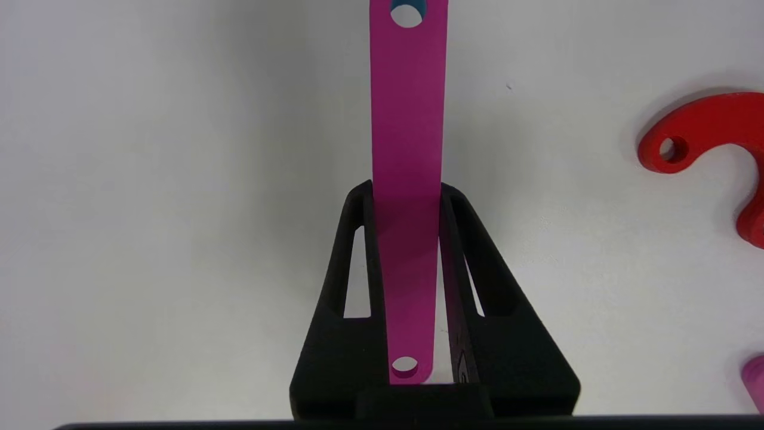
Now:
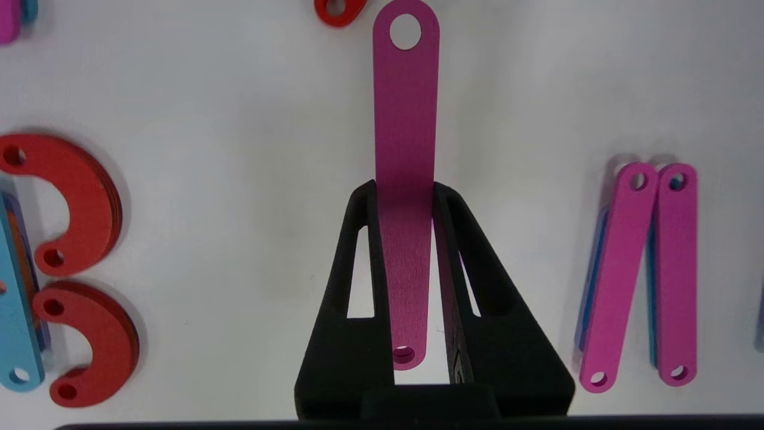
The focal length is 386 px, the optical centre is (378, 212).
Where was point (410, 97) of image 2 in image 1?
moved
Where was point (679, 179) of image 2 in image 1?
out of view
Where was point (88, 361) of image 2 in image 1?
out of view
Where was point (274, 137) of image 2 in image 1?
[682, 360]
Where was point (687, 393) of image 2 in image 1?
out of view
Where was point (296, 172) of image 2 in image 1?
[710, 392]
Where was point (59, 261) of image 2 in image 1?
out of view
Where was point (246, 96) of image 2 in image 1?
[649, 324]
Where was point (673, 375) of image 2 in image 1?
out of view
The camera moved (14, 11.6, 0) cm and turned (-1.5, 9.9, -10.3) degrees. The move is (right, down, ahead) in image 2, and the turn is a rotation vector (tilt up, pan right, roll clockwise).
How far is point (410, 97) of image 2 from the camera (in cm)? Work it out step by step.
Same point in image 1: it moved, so can't triangulate
Depth by eye: about 11.6 cm
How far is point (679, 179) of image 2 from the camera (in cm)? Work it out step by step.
Same point in image 1: out of view, so can't triangulate
Depth by eye: about 19.3 cm
